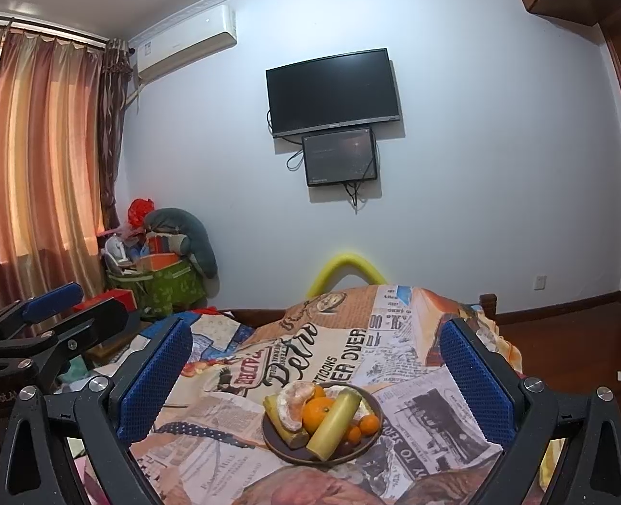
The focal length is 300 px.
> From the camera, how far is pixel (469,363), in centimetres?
9.3cm
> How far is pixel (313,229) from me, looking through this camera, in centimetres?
174.9cm
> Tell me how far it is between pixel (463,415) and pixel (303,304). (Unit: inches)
28.2in
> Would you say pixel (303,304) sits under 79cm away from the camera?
No
